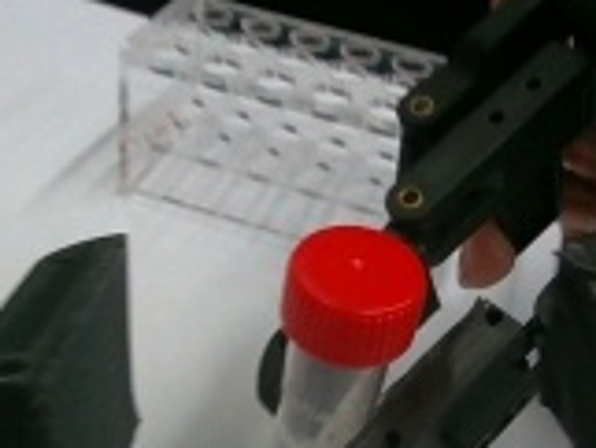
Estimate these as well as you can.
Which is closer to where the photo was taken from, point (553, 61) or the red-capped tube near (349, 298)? The red-capped tube near (349, 298).
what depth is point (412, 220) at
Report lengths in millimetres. Approx. 158 mm.
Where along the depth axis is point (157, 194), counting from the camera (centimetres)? Approx. 37.7 cm.
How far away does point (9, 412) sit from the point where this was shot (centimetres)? Approx. 7.4 cm.
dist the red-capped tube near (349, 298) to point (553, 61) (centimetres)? Approx. 8.4 cm.
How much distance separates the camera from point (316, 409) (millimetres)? Approx. 127 mm.
